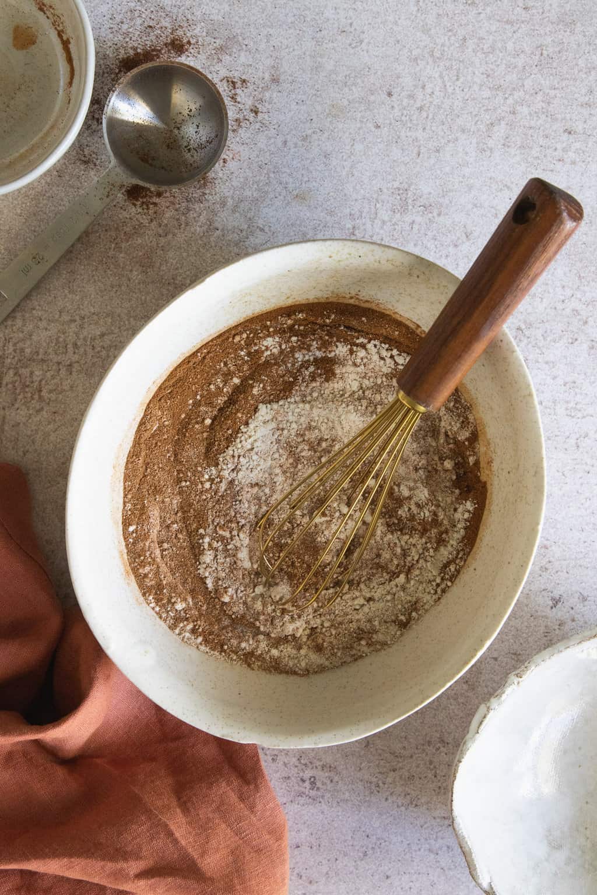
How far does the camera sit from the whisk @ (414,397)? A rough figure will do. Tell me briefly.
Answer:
Estimated at 13 inches.
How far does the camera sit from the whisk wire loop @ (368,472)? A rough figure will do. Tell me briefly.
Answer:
Estimated at 15 inches.
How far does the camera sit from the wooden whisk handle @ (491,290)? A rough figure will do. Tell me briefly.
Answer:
Estimated at 12 inches.
